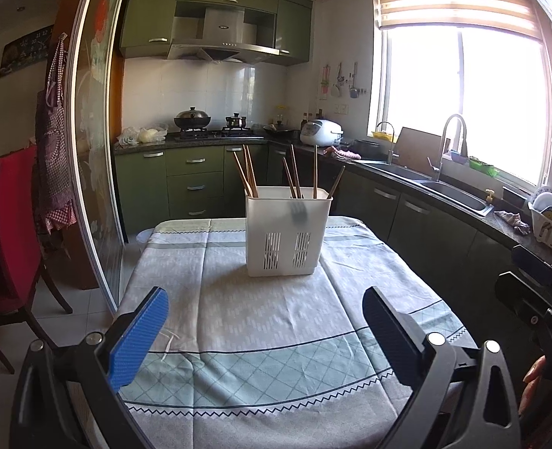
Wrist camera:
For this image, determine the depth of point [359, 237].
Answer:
60.6 cm
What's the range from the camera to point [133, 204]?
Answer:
159.0 cm
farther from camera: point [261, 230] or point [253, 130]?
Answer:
Point [253, 130]
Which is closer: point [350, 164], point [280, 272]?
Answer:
Point [280, 272]
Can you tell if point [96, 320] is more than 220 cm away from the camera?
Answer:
No
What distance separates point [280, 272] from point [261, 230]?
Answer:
9.9 cm
